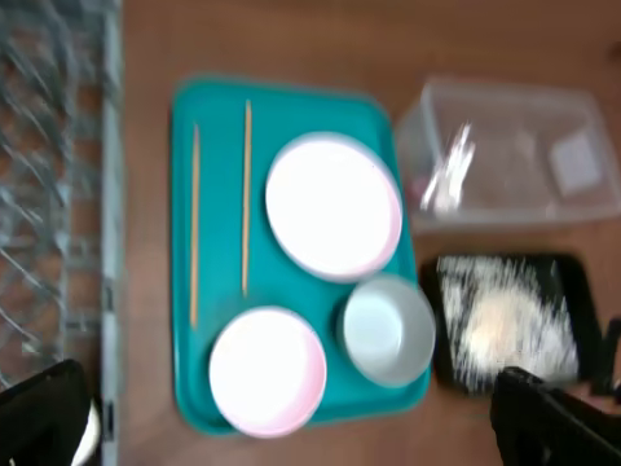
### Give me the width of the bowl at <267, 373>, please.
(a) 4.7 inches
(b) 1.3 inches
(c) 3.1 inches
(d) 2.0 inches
(a) 4.7 inches

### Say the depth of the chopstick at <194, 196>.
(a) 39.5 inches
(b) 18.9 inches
(b) 18.9 inches

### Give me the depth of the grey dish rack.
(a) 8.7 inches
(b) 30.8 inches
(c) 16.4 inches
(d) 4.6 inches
(c) 16.4 inches

